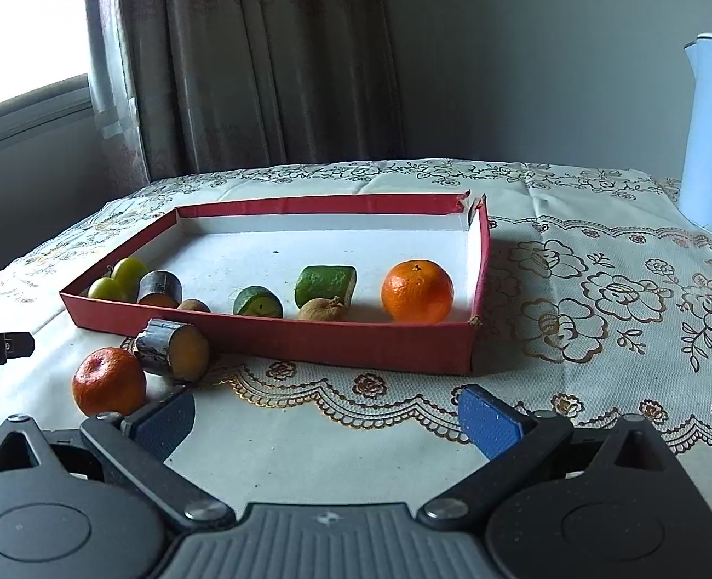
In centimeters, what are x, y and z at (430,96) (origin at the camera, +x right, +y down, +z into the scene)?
(24.3, -61.1, 118.9)

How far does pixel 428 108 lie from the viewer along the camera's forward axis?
3.996 ft

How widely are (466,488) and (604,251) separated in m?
0.333

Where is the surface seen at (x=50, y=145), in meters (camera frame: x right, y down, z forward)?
(-0.714, -0.346, 0.725)

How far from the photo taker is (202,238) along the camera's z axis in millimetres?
419

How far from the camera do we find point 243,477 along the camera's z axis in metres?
0.168

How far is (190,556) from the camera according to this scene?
1.71 inches

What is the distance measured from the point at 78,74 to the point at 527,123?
1.205 m

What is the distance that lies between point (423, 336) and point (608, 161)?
3.350 ft

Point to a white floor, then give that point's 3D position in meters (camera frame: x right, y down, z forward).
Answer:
(276, 415), at (-0.041, 0.065, 0.202)

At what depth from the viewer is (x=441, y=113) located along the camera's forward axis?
1193 millimetres

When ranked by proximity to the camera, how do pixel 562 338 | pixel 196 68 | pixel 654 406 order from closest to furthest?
pixel 654 406 → pixel 562 338 → pixel 196 68

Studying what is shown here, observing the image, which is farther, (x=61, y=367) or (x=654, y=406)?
(x=61, y=367)

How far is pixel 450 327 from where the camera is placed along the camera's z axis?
0.647ft

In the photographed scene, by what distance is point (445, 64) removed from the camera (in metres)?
1.102

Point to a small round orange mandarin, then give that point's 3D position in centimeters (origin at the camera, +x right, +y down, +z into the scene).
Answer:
(110,381), at (-13.1, 5.0, 18.8)

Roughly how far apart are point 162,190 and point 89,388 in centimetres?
57.0

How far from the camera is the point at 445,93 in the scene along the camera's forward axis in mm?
1151
